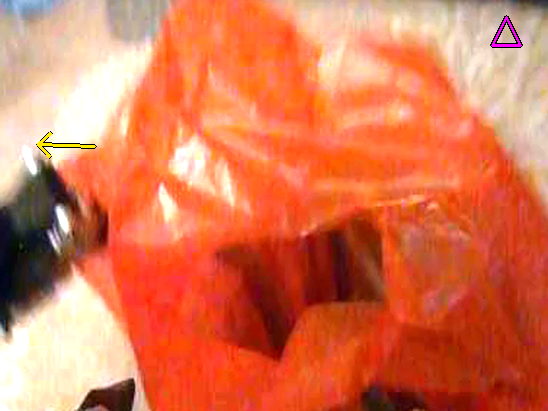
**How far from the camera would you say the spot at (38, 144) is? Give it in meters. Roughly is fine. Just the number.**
0.83

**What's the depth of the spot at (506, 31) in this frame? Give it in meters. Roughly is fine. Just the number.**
0.74

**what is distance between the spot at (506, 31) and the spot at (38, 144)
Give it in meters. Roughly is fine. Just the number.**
0.78

